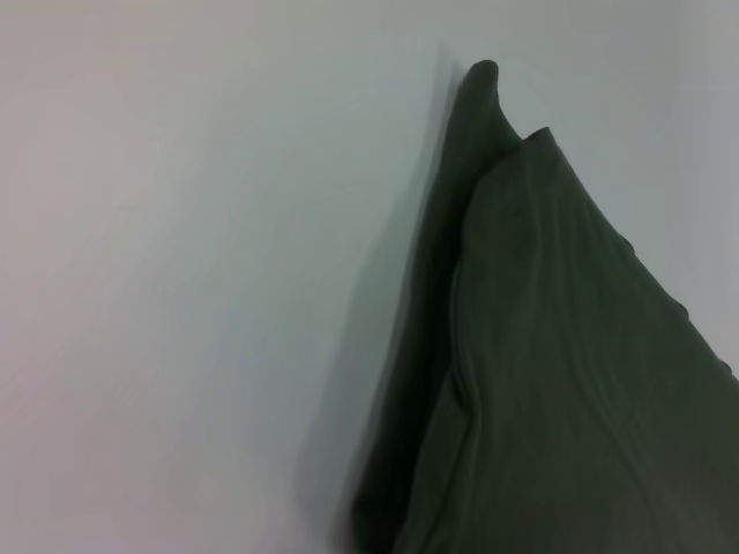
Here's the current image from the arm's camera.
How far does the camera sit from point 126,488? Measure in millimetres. It's roughly 163 mm from the lens.
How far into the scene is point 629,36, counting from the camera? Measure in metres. Estimated at 0.521 m.
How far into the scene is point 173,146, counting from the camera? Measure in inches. Estimated at 7.9 in.
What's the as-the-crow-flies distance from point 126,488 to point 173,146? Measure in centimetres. Around 9.4 cm, point to point.
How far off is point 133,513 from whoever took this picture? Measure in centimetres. I'd say 16.3 cm.
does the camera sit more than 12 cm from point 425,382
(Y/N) Y.
